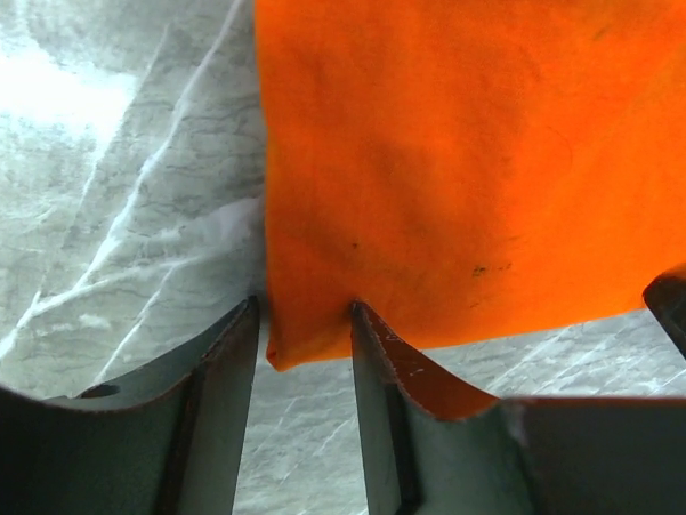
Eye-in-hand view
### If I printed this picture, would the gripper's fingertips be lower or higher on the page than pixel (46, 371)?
Higher

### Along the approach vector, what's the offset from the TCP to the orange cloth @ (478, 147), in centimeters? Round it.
Approx. 2 centimeters

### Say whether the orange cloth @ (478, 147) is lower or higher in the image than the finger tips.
Higher

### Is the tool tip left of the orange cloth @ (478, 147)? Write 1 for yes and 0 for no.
1

